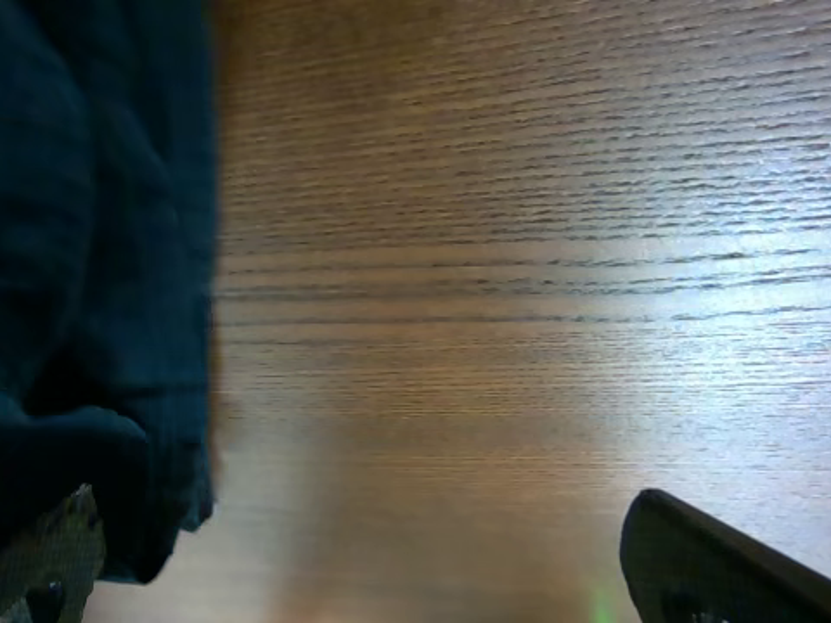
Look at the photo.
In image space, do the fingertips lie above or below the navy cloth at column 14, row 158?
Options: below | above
below
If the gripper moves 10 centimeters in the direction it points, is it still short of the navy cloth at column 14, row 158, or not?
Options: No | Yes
No
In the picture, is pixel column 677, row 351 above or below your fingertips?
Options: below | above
above
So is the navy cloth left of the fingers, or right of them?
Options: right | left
left
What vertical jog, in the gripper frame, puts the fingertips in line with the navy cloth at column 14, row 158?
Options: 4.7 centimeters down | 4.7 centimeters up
4.7 centimeters up
